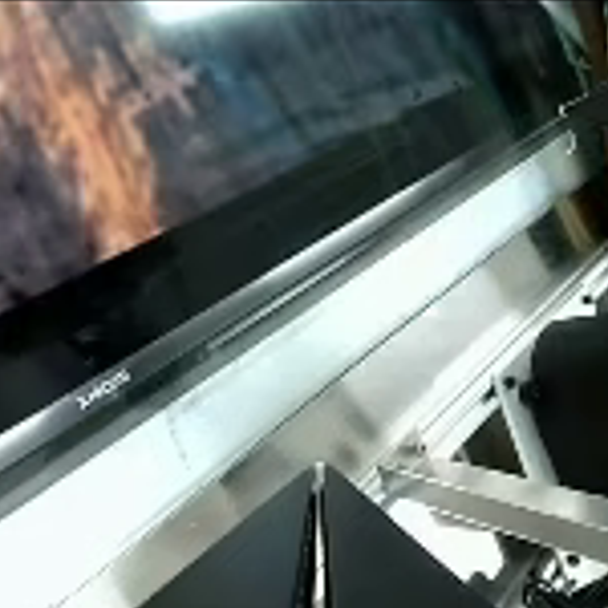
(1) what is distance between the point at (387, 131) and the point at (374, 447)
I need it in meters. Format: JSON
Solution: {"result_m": 0.187}
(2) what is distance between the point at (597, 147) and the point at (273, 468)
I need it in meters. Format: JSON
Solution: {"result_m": 0.440}
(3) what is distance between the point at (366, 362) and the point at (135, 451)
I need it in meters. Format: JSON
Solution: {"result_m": 0.162}
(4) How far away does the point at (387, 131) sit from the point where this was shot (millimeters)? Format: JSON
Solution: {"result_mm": 574}
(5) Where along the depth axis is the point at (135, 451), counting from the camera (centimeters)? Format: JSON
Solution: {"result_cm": 40.5}
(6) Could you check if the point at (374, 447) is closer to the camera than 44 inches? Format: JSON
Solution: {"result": true}
